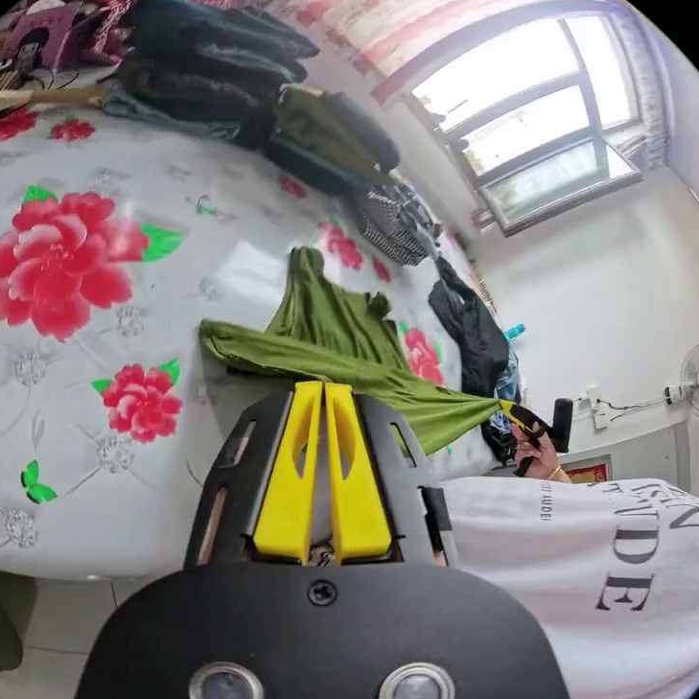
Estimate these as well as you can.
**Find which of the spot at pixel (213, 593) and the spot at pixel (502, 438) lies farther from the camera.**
the spot at pixel (502, 438)

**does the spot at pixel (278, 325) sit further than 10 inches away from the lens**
yes

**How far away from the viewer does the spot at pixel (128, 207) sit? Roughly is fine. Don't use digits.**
eleven inches

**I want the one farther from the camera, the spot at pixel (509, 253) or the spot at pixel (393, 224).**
the spot at pixel (509, 253)

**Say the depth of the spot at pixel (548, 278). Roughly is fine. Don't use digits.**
eighty inches

